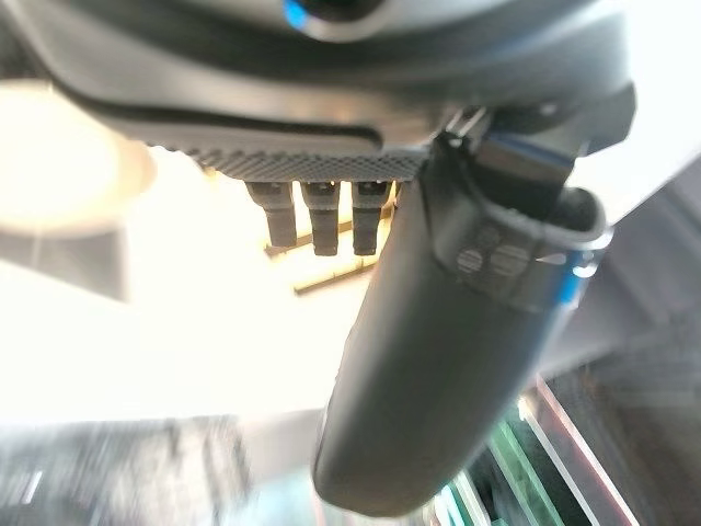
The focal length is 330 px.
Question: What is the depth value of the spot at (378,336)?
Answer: Approximately 7.4 centimeters.

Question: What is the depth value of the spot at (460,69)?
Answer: Approximately 4.3 centimeters.

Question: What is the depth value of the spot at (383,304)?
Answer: Approximately 7.2 centimeters.

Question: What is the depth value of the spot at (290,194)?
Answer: Approximately 11.8 centimeters.

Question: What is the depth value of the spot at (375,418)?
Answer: Approximately 8.3 centimeters.

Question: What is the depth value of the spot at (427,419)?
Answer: Approximately 7.6 centimeters.

